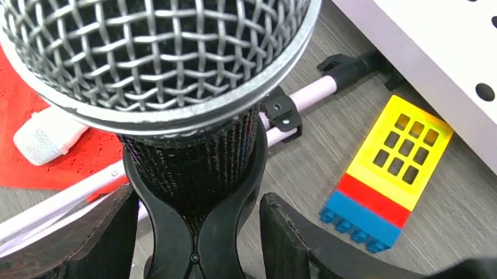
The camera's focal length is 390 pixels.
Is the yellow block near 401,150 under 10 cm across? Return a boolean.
True
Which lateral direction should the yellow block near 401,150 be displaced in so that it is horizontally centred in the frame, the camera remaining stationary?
Left.
